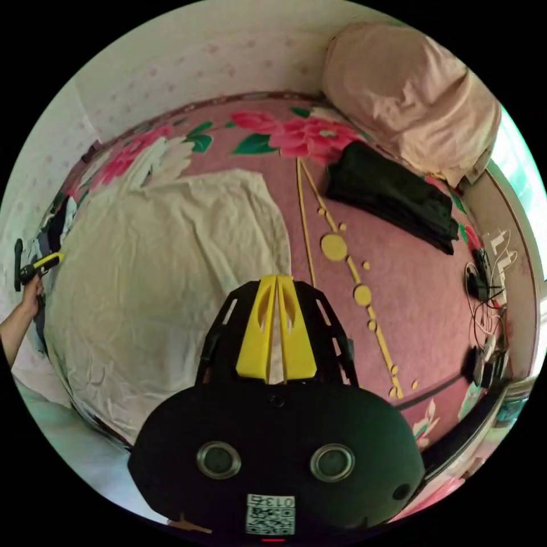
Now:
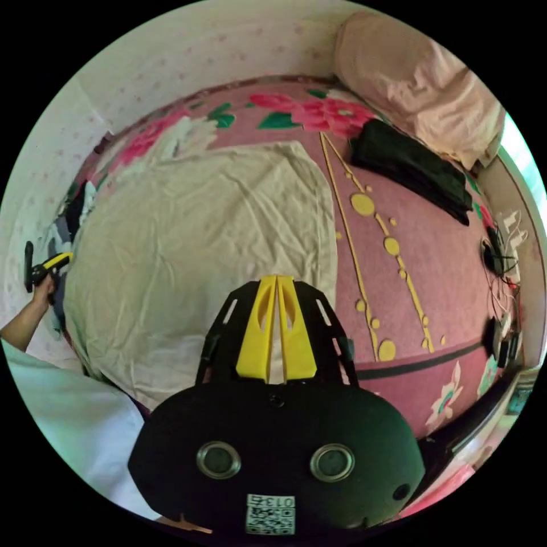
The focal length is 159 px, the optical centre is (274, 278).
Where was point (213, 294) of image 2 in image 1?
[173, 352]
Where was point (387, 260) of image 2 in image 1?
[355, 313]
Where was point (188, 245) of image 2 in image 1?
[148, 295]
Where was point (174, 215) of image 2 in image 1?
[136, 257]
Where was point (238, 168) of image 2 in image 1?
[202, 205]
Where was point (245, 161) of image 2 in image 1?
[210, 196]
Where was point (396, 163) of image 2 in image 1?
[375, 195]
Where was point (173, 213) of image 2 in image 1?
[136, 255]
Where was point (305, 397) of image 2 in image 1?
on the gripper
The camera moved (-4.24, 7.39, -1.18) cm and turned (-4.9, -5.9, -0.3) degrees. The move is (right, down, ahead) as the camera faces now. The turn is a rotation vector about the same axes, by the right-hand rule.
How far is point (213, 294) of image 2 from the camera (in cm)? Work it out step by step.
Match in image 1: (173, 352)
Lens distortion: too large to triangulate
Estimated depth ≈ 25.5 cm
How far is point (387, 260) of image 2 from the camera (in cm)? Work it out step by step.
Match in image 1: (355, 313)
Lens distortion: too large to triangulate
Estimated depth ≈ 25.7 cm
